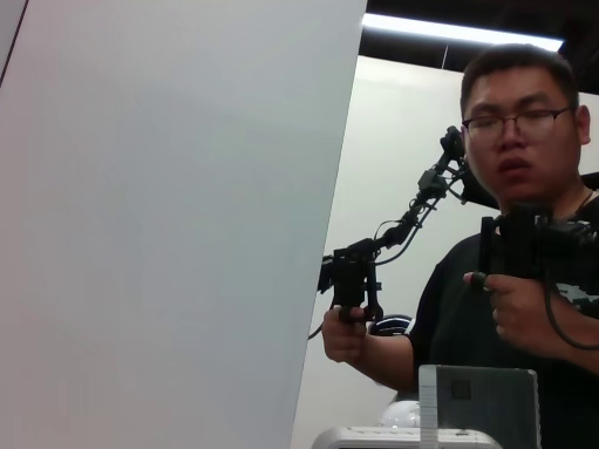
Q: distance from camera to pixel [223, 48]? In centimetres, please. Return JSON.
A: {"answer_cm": 86}
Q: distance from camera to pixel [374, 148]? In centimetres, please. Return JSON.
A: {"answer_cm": 308}
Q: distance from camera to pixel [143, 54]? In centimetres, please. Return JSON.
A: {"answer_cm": 85}
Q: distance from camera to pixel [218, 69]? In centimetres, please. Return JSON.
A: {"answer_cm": 85}
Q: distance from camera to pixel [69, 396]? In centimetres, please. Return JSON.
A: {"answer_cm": 76}
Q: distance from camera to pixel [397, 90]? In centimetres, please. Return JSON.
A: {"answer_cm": 318}
